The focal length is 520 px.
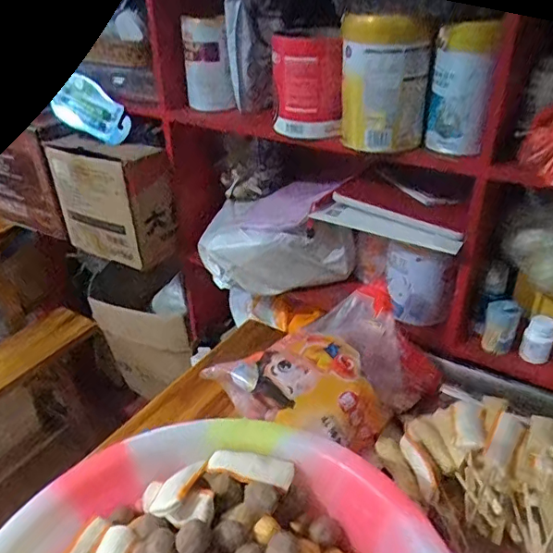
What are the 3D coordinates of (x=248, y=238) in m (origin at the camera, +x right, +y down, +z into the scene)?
(-0.051, -0.069, 0.938)

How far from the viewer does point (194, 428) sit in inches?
24.42

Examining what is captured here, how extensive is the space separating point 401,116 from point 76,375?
4.241 feet

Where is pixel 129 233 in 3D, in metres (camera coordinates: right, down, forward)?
(-0.291, -0.085, 1.030)

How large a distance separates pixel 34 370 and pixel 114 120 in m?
0.879

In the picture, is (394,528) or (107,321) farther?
(107,321)

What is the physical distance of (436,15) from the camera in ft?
2.171

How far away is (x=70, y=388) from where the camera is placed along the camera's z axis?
1598mm

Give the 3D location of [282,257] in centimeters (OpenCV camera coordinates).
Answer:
(1.1, -3.4, 93.5)

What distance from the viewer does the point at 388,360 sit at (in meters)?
0.769

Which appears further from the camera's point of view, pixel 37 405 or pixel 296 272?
pixel 37 405

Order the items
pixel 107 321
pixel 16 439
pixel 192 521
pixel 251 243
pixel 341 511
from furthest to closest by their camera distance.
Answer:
pixel 16 439, pixel 107 321, pixel 251 243, pixel 341 511, pixel 192 521

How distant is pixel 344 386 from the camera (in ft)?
2.304

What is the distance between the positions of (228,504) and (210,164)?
682 millimetres

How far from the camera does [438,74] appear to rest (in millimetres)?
695

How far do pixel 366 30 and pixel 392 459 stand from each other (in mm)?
588

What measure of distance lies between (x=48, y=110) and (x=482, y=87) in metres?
0.872

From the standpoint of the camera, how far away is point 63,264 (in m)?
1.508

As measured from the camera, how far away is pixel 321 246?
967 millimetres

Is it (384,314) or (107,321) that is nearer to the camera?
(384,314)

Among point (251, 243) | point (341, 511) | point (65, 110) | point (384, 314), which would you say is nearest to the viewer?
point (341, 511)

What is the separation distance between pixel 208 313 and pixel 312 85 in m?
0.648

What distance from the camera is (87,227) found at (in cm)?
108.9
